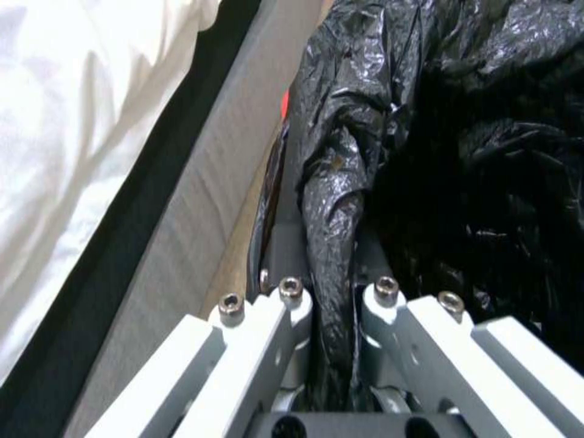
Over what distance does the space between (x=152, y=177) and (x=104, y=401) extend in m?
0.21

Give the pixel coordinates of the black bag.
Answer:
[331, 201]

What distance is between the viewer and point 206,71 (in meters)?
0.51

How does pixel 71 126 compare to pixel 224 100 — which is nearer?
pixel 71 126

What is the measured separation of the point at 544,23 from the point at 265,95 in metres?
0.61

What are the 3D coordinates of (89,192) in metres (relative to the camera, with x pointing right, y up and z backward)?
(-0.201, 0.020, -0.292)

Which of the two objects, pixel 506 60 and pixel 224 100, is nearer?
pixel 506 60

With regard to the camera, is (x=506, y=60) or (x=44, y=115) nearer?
(x=506, y=60)

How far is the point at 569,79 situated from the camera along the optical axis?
0.429 ft

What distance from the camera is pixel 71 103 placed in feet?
0.82

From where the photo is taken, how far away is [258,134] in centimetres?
68.0

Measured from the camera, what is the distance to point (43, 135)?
0.23m

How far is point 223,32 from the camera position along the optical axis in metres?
0.55

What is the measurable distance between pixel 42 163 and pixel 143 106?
0.409 feet

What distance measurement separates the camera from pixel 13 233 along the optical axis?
0.22 metres

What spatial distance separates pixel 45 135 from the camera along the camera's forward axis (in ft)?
0.77

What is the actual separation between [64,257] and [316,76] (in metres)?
0.28

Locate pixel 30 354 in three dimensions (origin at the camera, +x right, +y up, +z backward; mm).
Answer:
(-240, -92, -270)
